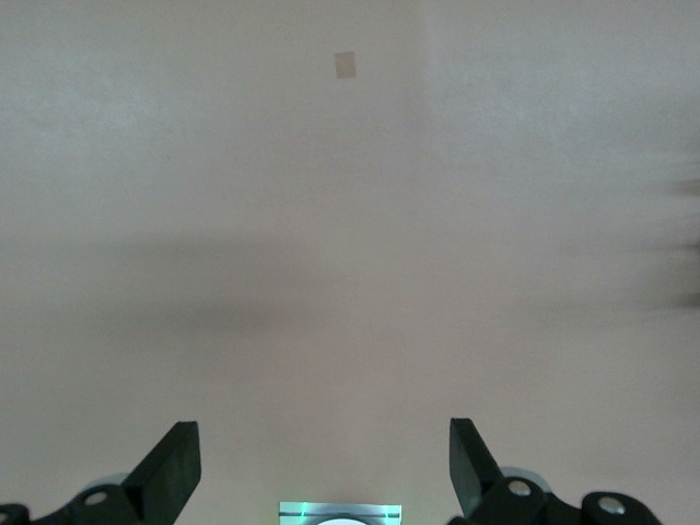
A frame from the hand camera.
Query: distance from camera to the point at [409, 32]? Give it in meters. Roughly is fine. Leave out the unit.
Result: 0.51
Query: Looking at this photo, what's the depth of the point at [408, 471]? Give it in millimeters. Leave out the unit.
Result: 646
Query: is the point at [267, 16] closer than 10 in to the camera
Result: Nope.
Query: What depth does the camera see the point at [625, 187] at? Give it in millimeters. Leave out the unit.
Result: 544
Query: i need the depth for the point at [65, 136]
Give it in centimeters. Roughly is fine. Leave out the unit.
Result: 54
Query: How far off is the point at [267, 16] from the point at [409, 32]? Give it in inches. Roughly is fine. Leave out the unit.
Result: 7
